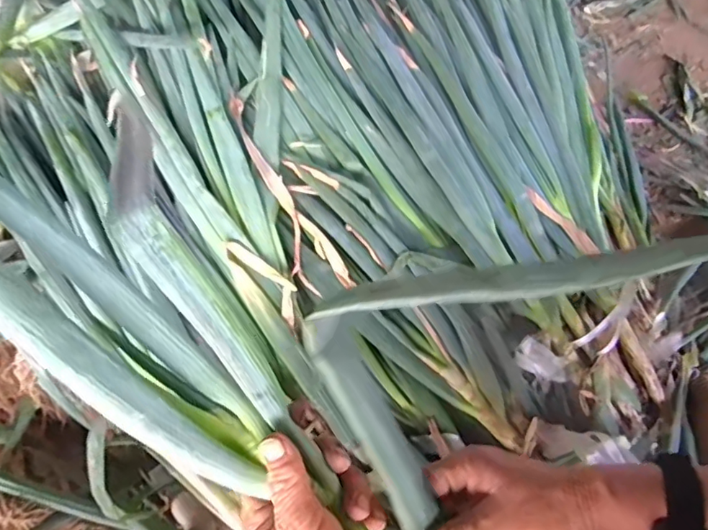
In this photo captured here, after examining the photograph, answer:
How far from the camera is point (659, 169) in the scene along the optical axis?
146.7 cm

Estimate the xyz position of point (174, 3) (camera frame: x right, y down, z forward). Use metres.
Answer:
(-0.273, -0.409, 0.890)

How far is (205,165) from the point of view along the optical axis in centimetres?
85.0

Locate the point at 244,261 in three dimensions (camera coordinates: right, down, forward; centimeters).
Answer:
(-15.9, -0.5, 83.4)

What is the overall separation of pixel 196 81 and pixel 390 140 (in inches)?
12.13

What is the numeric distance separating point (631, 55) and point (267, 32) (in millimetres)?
1784

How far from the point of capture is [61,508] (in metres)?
0.832

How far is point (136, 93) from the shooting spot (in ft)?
2.732

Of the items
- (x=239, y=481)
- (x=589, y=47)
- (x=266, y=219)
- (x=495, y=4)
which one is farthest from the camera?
(x=589, y=47)

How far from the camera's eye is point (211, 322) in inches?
12.97

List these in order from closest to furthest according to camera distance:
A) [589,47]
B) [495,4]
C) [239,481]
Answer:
[239,481] → [495,4] → [589,47]

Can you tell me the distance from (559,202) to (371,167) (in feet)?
1.122

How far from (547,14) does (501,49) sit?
0.516ft

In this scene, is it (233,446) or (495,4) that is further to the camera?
(495,4)

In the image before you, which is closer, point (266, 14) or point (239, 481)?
point (239, 481)

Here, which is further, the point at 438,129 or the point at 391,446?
the point at 438,129

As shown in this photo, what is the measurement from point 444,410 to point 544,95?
1.971 ft

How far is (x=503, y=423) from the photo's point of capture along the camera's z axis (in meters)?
0.785

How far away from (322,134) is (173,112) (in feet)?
0.739

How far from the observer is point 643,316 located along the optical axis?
0.993m

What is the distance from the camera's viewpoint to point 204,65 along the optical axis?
0.861 metres

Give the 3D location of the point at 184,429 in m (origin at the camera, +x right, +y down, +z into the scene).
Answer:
(-0.090, 0.090, 0.307)

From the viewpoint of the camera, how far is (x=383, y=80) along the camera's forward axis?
2.919 ft
